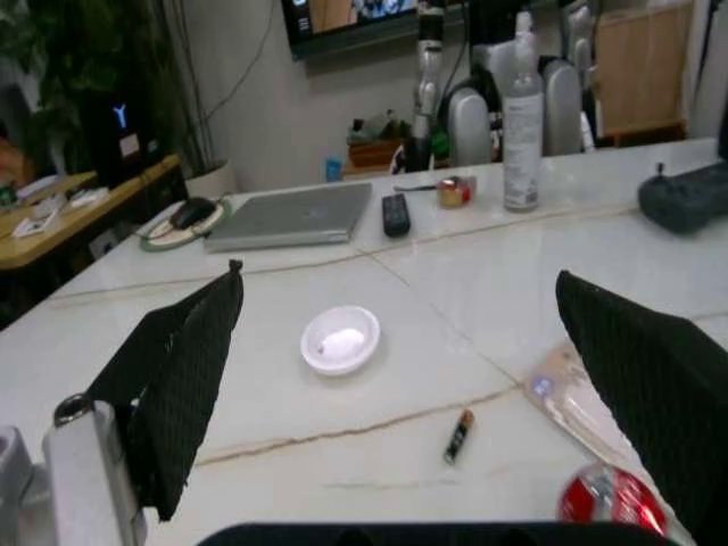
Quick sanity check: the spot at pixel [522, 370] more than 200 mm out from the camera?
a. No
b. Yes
b. Yes
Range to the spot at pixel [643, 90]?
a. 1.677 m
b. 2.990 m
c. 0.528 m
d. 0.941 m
a. 1.677 m
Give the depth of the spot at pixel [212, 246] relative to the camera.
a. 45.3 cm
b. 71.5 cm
b. 71.5 cm
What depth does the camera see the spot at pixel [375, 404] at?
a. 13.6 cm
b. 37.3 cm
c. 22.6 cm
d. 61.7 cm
b. 37.3 cm
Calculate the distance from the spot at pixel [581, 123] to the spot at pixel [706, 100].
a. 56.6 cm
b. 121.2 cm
b. 121.2 cm
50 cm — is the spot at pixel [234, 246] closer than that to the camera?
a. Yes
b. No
b. No
